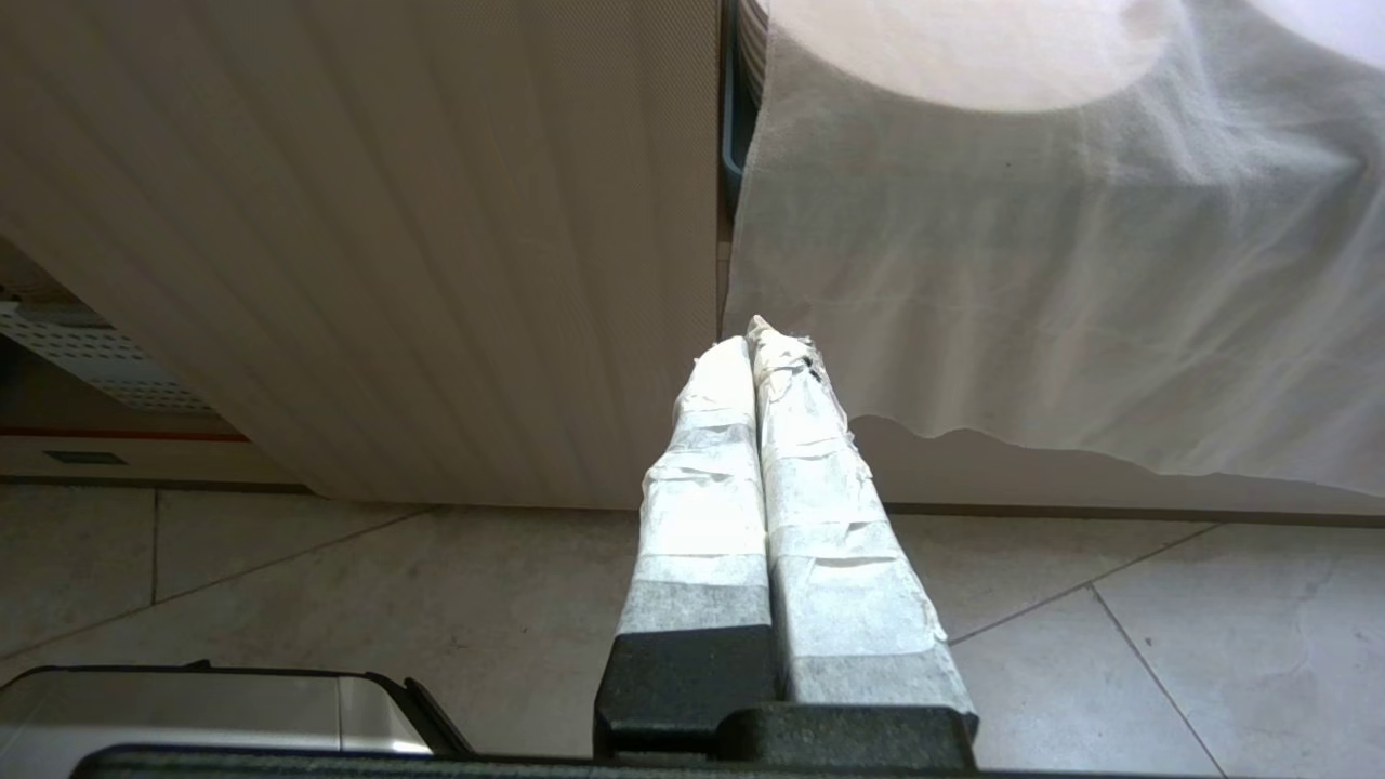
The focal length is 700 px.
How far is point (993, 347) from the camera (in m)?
0.447
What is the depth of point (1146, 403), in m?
0.490
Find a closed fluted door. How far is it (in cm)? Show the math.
Pixel: (380, 238)
Edge pixels: (29, 254), (715, 254)
Size in the image = 715 - 29 = 686 px
Real size ≈ 40.2 cm
Depth = focal length · real size / size in the image = 700 · 40.2 / 686 = 41.0 cm
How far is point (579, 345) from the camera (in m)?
0.462
